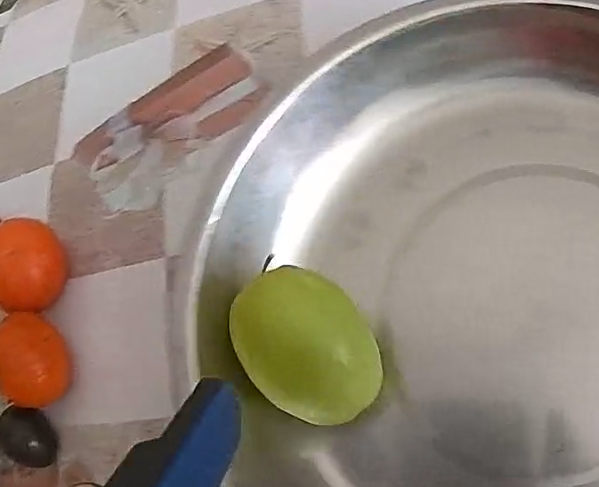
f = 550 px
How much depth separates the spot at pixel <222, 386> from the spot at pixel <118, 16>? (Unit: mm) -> Depth difference is 165 mm.
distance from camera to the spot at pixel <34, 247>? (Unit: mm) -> Depth: 201 mm.
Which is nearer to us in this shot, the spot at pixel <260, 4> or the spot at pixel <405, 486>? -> Going with the spot at pixel <405, 486>.
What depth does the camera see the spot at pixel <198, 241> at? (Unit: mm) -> Roughly 173 mm from the viewpoint.
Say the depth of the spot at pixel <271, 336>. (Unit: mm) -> 154 mm or so.
